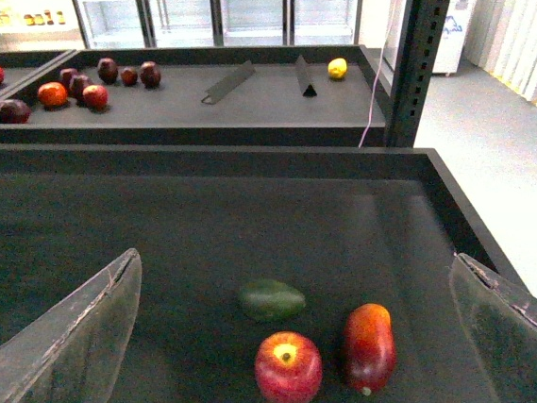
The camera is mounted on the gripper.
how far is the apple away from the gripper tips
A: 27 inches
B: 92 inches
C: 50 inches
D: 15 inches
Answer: D
